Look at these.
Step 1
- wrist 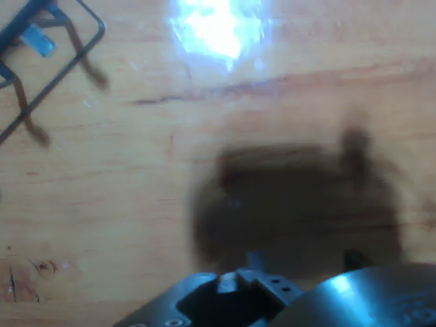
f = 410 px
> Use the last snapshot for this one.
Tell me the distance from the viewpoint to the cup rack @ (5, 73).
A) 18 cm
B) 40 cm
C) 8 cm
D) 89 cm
B
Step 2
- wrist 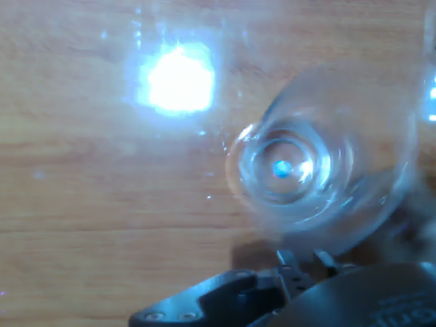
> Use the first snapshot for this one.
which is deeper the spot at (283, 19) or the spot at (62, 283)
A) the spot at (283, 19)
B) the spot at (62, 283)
B
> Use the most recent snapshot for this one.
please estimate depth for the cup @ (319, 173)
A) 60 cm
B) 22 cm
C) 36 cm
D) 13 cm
C
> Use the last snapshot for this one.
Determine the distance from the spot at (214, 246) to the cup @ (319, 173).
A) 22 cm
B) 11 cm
B
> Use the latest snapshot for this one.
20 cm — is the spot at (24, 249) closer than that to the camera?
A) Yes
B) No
B
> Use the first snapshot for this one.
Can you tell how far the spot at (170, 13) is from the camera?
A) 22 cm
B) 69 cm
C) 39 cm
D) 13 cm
C
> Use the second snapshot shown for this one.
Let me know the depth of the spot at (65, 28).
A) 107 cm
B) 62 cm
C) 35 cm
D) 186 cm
C
